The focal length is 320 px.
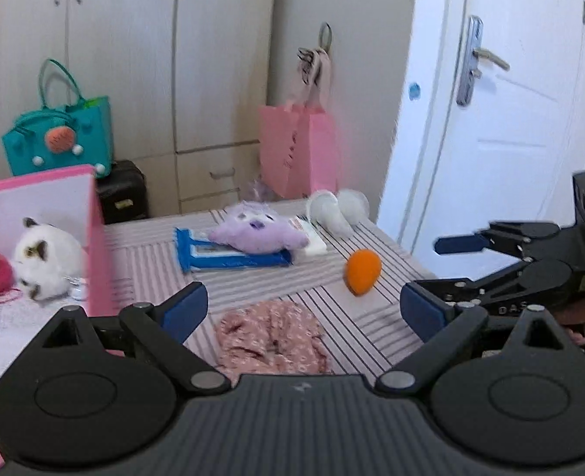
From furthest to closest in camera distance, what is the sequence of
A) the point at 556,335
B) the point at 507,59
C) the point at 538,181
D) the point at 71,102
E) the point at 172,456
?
the point at 538,181, the point at 71,102, the point at 507,59, the point at 556,335, the point at 172,456

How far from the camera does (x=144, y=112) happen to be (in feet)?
2.987

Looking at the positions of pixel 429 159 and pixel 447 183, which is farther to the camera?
pixel 447 183

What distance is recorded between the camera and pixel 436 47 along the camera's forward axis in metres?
0.539

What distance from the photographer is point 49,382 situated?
0.050 metres

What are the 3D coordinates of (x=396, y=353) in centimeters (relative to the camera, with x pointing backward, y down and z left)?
(-28.1, 11.0, -9.6)

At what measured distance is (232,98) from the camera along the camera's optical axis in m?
1.054

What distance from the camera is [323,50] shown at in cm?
77.3

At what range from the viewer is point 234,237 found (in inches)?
13.39

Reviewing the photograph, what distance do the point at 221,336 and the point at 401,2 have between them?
66.4 centimetres

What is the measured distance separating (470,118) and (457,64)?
0.151 meters

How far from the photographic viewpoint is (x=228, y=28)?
89.8cm

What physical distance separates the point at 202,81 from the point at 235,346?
3.193ft

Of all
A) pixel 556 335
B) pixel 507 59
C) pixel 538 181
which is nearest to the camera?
pixel 556 335

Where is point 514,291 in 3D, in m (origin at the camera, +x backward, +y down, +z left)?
(-0.188, 0.041, -0.155)

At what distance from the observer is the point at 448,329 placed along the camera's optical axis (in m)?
0.081

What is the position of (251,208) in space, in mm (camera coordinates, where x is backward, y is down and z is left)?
(-389, -36, 50)

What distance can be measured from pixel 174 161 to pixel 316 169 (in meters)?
0.548

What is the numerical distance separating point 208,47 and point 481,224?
1.067 m

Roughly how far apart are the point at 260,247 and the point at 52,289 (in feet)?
0.749

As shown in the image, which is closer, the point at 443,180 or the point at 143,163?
the point at 443,180

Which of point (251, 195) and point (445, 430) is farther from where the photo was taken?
point (251, 195)

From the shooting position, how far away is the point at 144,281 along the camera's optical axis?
1.070 ft
